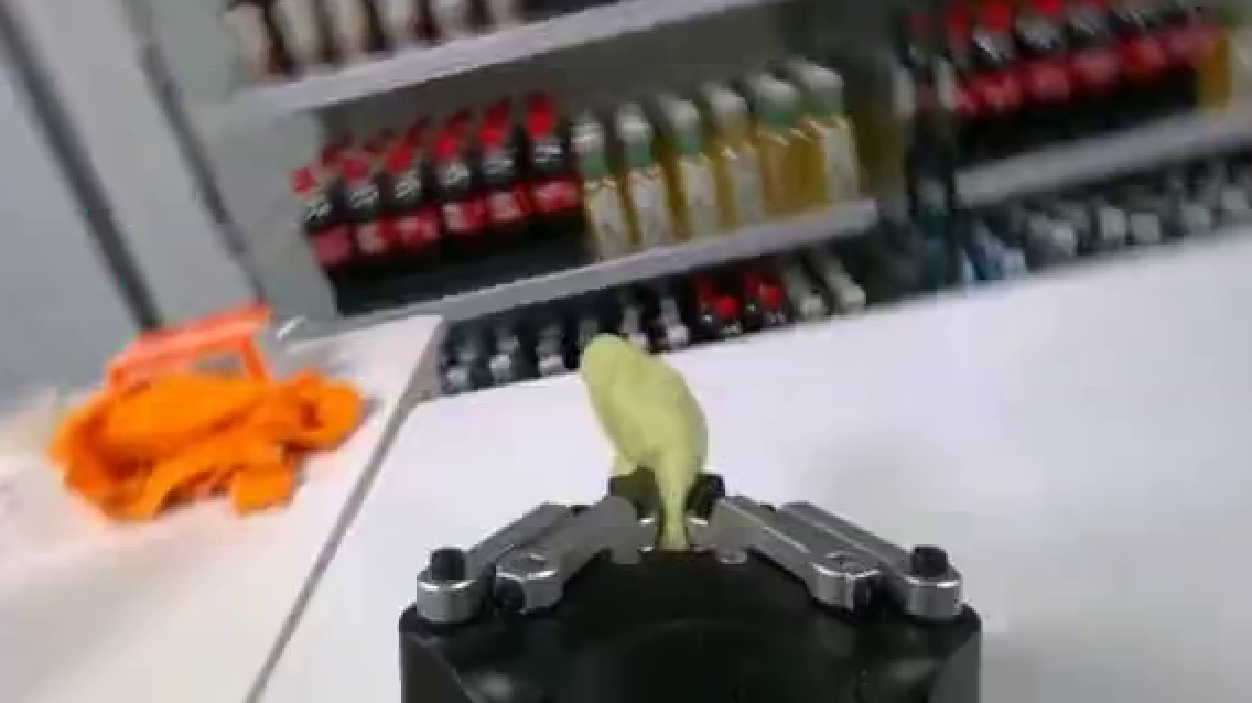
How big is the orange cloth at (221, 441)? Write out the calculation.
True size ≈ 24.1 cm
Edges: (49, 453), (348, 433)
Size in the image = √((348 − 49)² + (453 − 433)²) = 300 px
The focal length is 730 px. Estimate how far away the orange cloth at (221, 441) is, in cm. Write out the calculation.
Depth = focal length × true size / size in the image = 730 × 24.1 / 300 = 58.6 cm
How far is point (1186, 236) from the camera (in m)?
1.154
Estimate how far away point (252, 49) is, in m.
1.029
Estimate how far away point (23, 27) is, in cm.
147.3
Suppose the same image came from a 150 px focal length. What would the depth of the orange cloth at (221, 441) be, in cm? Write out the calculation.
Depth = focal length × true size / size in the image = 150 × 24.1 / 300 = 12.1 cm
